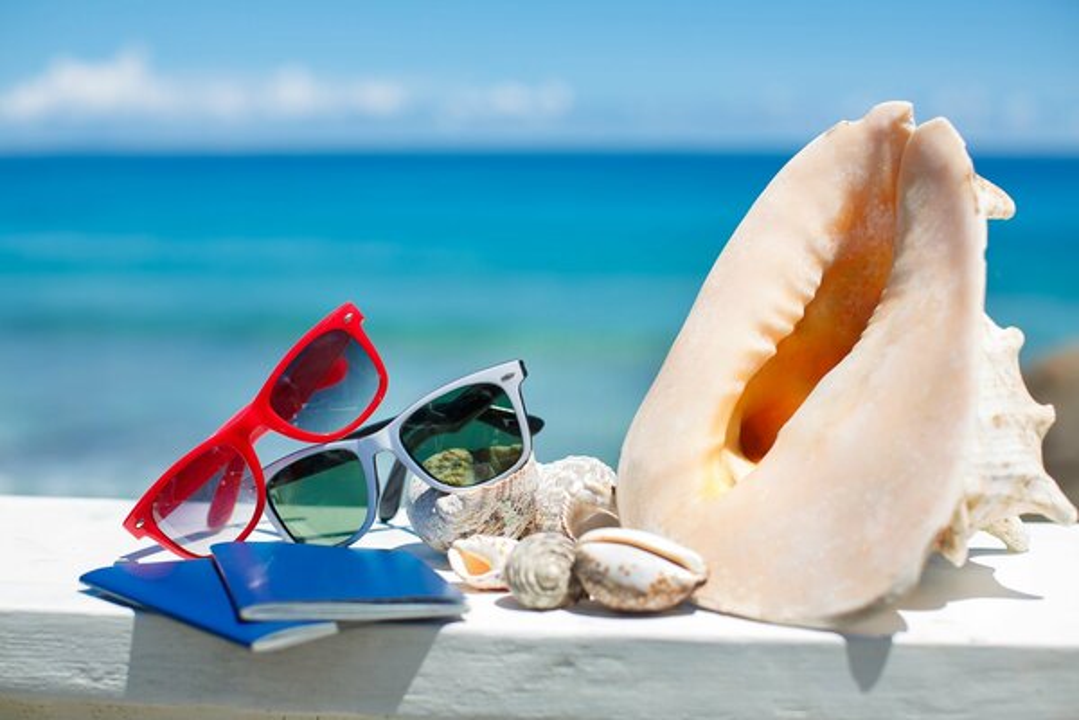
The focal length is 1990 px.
Q: How far from the blue booklet near (196, 602) is the red sunglasses lens near (326, 386) (cm)? Return JSON.
A: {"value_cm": 14.7}
Q: How far from the red sunglasses near (283, 407) is the green tinted lens near (464, 436) (cm)? Return JSON.
A: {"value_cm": 8.1}
Q: How far from point (1004, 459) is point (303, 396) (cm)? Return JSON.
A: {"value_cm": 30.7}
Q: How far from point (195, 596) is point (957, 470) (cm)? Return JSON.
A: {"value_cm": 29.3}
